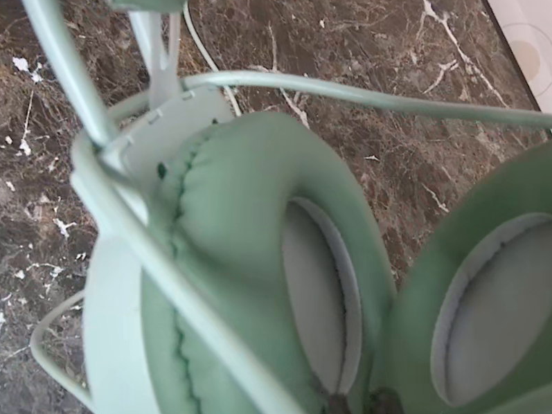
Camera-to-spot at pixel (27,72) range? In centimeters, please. 36cm
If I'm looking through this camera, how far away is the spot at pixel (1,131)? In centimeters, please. 35cm
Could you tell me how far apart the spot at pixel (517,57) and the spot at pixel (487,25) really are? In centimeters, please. 8cm
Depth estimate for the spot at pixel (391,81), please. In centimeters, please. 48cm
